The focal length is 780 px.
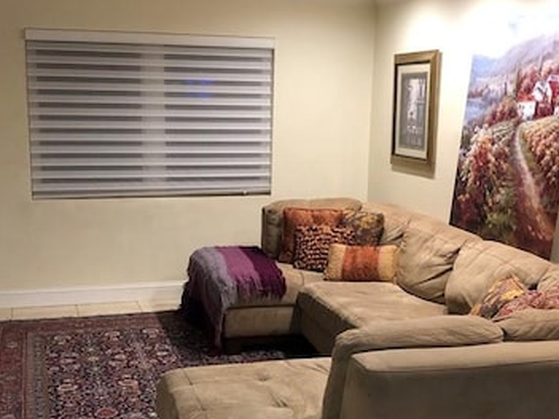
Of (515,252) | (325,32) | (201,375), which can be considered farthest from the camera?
(325,32)

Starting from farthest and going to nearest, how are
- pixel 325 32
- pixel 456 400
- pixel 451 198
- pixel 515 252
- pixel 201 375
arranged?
pixel 325 32, pixel 451 198, pixel 515 252, pixel 201 375, pixel 456 400

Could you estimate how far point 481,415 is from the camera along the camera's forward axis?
2404mm

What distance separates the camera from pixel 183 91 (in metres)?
5.84

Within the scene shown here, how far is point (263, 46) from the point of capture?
5924mm

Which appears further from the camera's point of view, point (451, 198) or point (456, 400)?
point (451, 198)

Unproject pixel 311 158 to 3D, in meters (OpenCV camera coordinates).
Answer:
(0.25, -0.40, 6.16)

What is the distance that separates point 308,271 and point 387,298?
0.75 m

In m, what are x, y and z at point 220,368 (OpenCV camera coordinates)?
(-0.23, 0.64, 3.09)

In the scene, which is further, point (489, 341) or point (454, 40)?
point (454, 40)

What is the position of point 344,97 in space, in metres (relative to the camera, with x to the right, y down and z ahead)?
(0.51, -0.87, 6.16)

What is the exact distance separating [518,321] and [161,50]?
3834 mm

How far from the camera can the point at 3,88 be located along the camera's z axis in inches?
215

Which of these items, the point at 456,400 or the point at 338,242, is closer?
the point at 456,400

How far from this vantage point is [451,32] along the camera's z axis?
16.4 ft

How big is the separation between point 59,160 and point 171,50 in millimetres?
1127

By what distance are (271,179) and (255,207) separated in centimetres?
26

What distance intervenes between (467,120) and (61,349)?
2.82 m

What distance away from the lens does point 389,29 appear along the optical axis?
5.87m

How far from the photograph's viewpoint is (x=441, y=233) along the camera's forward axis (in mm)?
4618

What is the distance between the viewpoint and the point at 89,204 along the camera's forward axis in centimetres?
573

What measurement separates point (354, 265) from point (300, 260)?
420mm

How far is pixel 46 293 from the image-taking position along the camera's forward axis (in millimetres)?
5712
